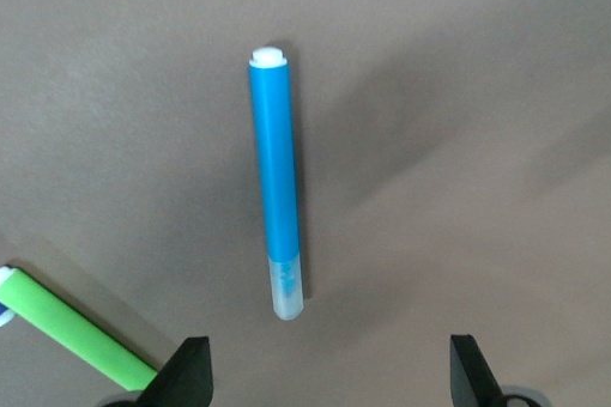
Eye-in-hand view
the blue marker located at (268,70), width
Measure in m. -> 0.015 metres
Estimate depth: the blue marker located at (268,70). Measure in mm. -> 181 millimetres
